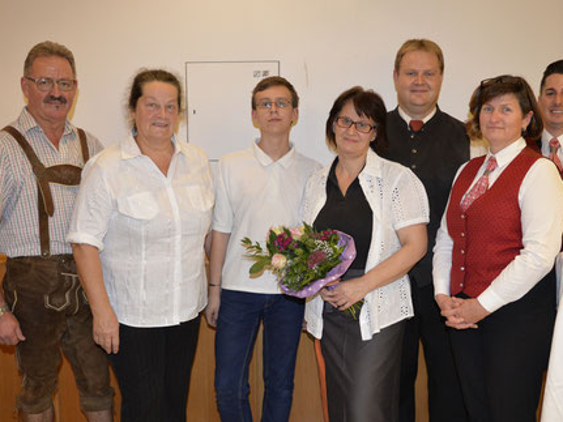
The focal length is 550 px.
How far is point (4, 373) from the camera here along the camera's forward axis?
134 inches

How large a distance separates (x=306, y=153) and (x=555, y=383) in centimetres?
191

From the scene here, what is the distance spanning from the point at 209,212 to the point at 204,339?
1124mm

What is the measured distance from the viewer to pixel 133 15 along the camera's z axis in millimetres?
3329

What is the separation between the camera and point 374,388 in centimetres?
222

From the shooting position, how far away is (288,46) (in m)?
3.27

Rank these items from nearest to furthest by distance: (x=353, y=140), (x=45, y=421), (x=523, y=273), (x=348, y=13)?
(x=523, y=273) < (x=353, y=140) < (x=45, y=421) < (x=348, y=13)

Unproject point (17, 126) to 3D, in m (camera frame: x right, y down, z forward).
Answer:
(-1.23, -0.40, 2.63)

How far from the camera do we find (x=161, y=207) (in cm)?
229

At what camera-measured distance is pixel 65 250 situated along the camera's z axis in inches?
102

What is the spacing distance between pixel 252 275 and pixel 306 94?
146 centimetres

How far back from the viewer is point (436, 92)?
268 centimetres

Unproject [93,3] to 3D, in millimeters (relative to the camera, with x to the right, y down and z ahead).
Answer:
(-1113, -1229, 3346)

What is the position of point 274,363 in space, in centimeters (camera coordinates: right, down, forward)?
(-3, 76, 270)

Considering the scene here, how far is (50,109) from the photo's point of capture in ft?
8.57

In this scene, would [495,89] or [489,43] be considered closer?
[495,89]

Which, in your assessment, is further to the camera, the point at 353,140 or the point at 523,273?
the point at 353,140

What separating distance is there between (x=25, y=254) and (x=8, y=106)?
1.30 metres

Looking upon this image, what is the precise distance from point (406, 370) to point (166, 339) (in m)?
1.23

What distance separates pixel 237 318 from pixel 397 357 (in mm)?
798

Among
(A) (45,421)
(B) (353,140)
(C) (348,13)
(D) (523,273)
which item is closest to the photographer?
(D) (523,273)

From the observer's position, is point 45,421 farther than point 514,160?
Yes

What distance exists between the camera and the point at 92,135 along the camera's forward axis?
3.11 m
